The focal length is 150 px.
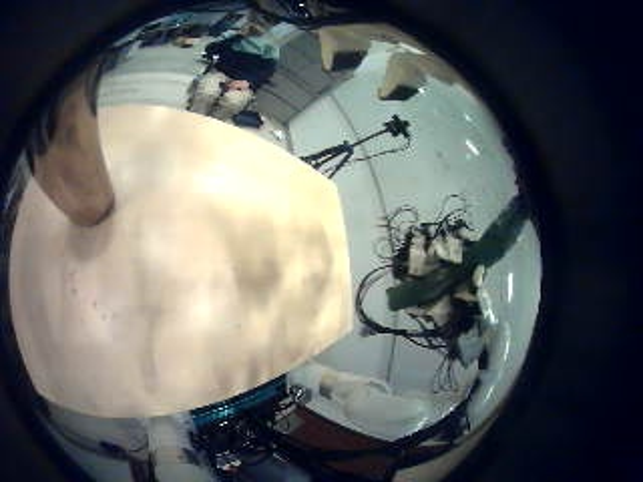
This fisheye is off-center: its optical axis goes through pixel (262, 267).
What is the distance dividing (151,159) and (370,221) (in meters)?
1.317

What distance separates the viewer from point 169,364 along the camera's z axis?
0.733 feet

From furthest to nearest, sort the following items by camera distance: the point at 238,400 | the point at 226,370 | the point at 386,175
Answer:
the point at 386,175 > the point at 238,400 > the point at 226,370

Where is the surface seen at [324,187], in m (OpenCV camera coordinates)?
(0.291, -0.391, 0.650)

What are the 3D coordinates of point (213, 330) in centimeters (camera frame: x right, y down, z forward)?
(-10.5, 13.0, 28.8)

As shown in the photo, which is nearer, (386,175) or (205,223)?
(205,223)

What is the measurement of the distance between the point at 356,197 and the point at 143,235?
1.398 metres

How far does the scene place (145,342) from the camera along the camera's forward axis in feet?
0.672

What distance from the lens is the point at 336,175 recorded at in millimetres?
1190

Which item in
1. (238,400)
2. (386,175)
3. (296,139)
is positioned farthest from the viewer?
(296,139)

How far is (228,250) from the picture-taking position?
325 millimetres

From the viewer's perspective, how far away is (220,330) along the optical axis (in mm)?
295

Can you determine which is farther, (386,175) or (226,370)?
(386,175)

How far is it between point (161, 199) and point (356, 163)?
4.869 ft

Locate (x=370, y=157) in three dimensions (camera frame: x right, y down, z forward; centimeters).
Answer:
(62.5, -65.2, 63.4)

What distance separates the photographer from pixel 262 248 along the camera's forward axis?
1.254 ft

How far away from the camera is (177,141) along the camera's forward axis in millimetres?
256

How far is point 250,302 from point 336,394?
0.351 metres

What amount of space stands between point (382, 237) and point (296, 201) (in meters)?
0.870

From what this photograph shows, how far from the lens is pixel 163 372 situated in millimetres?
213

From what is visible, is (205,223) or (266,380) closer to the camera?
(205,223)

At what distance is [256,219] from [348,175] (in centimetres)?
125.5

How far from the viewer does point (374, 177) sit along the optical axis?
912 mm
